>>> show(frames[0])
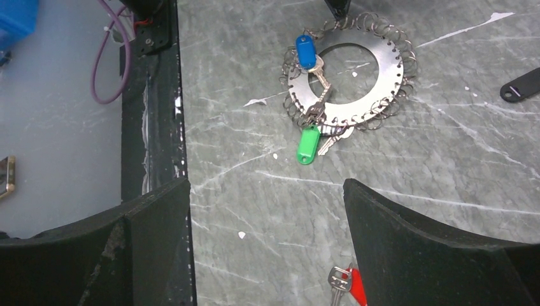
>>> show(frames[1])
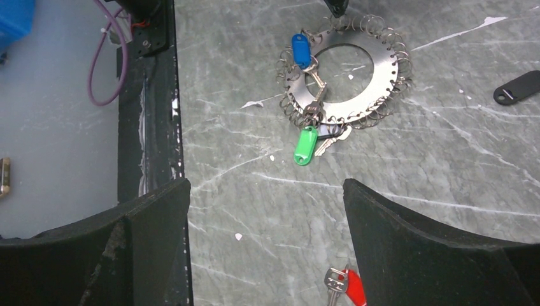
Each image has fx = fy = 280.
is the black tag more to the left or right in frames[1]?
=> right
